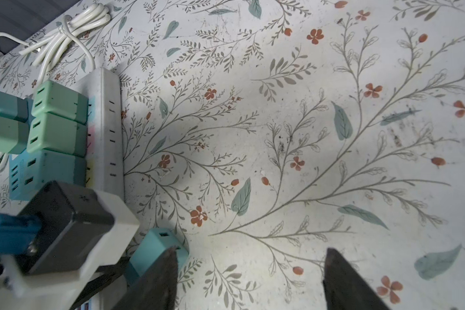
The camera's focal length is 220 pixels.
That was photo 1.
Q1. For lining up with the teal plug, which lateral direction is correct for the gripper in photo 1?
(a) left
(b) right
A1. (a) left

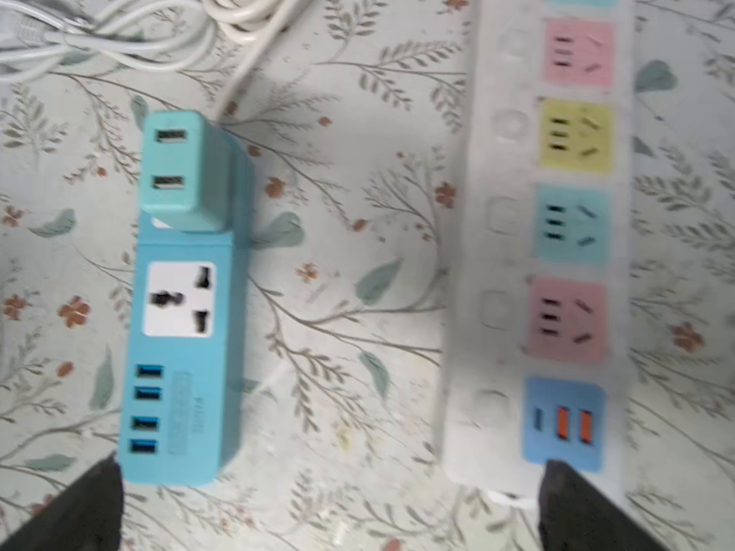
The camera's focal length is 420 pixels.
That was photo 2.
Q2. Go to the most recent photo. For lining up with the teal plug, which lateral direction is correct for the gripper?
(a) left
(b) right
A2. (a) left

